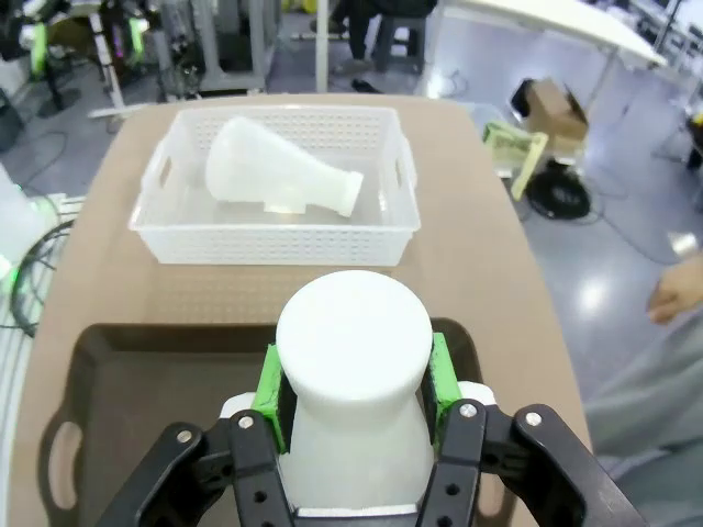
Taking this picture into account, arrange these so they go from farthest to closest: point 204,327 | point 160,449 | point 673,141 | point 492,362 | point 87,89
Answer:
1. point 673,141
2. point 87,89
3. point 492,362
4. point 204,327
5. point 160,449

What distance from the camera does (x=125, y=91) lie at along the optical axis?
6.982ft

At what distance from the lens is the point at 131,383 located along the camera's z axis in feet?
1.083

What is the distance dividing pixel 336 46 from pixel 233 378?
110.50 inches

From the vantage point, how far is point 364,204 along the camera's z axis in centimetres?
48.4

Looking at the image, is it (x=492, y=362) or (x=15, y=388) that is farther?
(x=15, y=388)

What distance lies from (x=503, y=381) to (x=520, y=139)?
1497 mm

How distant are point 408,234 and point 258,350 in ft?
0.586

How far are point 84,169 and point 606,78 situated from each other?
9.118ft

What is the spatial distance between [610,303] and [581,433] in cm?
144.1

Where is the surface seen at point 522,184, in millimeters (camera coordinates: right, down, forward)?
(740, -384, 1620)

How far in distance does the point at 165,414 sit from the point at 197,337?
0.257 feet

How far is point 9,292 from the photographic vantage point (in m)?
0.511

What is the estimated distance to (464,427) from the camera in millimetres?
93

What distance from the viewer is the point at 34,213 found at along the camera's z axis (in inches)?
22.95

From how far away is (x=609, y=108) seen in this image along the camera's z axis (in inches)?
100.07

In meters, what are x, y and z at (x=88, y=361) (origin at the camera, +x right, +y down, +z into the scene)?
(-0.262, 0.088, 0.328)

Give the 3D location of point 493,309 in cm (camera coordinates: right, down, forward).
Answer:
(15.2, 3.9, 41.3)

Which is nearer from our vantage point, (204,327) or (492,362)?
(204,327)

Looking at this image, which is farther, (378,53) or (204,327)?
(378,53)

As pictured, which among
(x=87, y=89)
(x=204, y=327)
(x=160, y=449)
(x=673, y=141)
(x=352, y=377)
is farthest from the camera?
(x=673, y=141)

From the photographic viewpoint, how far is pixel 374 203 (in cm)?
48.6

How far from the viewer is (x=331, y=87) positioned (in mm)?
2231
